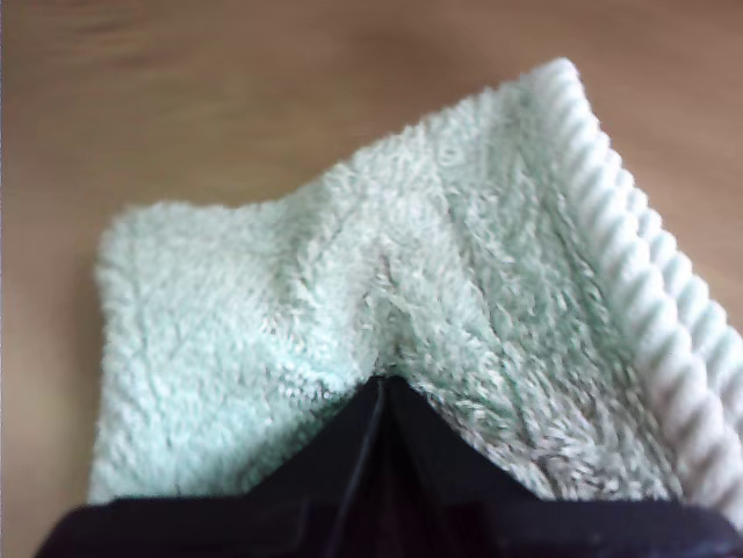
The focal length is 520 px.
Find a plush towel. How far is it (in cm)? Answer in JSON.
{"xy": [483, 256], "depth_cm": 13.3}
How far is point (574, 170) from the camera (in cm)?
13.1
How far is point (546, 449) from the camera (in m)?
0.113
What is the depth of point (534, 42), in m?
0.154
